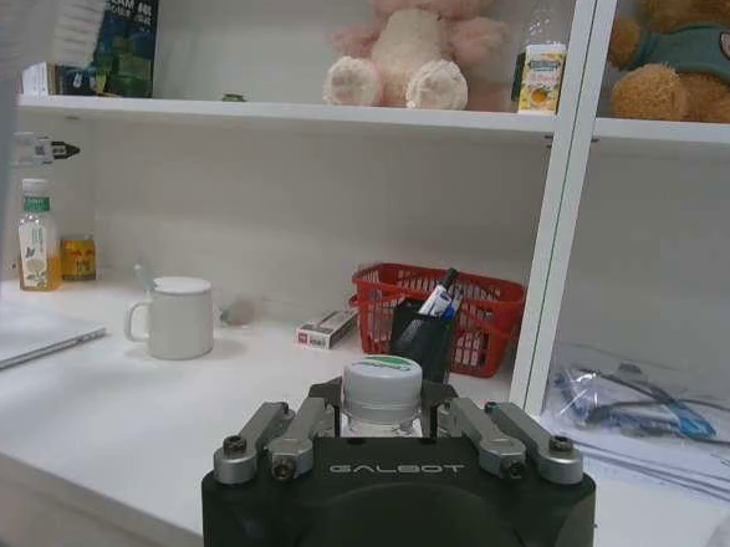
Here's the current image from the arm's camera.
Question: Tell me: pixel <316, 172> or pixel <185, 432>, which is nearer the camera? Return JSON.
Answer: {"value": "pixel <185, 432>"}

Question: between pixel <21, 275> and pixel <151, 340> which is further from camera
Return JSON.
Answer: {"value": "pixel <21, 275>"}

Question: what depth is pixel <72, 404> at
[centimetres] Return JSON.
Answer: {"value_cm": 50.8}

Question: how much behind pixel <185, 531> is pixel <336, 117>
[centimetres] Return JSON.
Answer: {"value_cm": 25.1}

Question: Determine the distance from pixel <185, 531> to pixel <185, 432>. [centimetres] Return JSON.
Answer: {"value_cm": 13.4}

